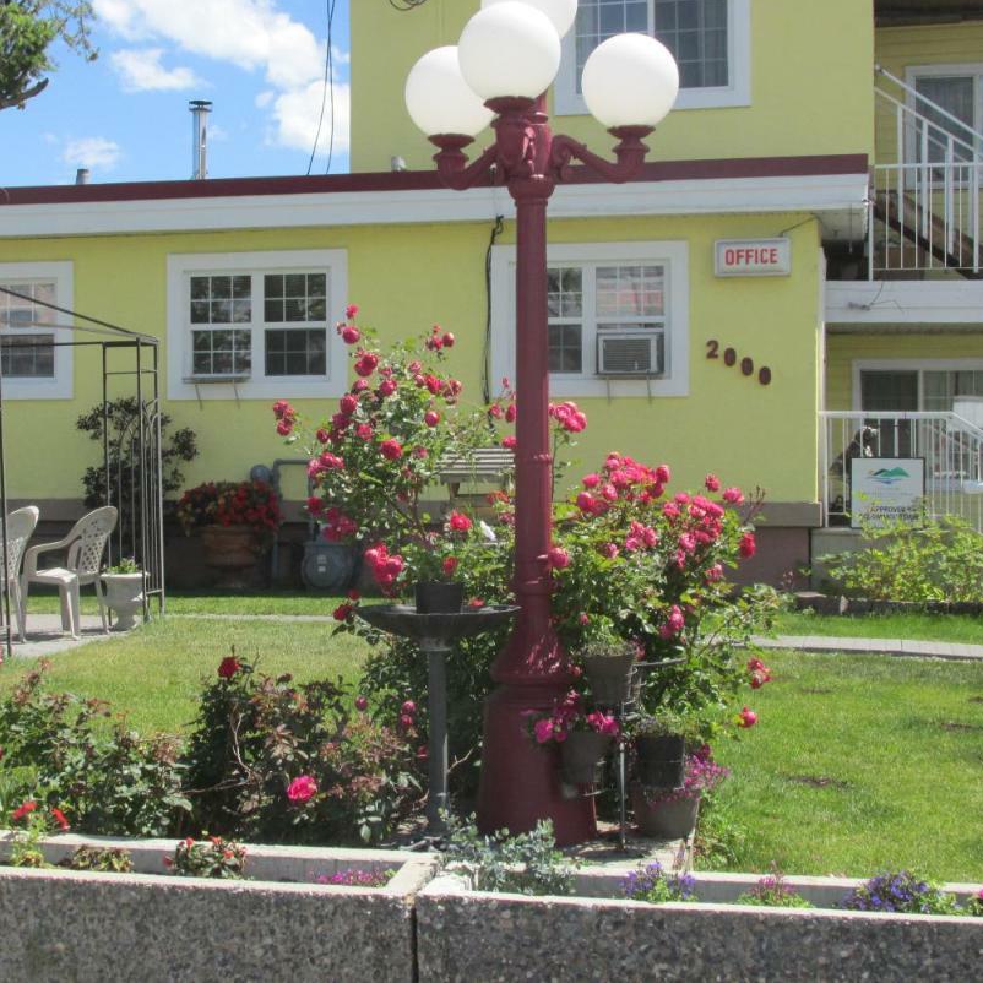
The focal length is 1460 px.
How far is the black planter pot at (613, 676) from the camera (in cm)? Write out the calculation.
Edges: (609, 653), (609, 707)
Actual size ≈ 18.1 cm
Size in pixels = 707 − 653 = 54 px
Depth = focal length × actual size / size in pixels = 1460 × 18.1 / 54 = 489.4 cm
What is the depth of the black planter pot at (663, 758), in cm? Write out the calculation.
Edges: (660, 733), (660, 789)
Actual size ≈ 19.3 cm
Size in pixels = 789 − 733 = 56 px
Depth = focal length × actual size / size in pixels = 1460 × 19.3 / 56 = 503.2 cm
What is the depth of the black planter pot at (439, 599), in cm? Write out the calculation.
Edges: (414, 597), (464, 597)
Actual size ≈ 17.2 cm
Size in pixels = 464 − 414 = 50 px
Depth = focal length × actual size / size in pixels = 1460 × 17.2 / 50 = 502.2 cm
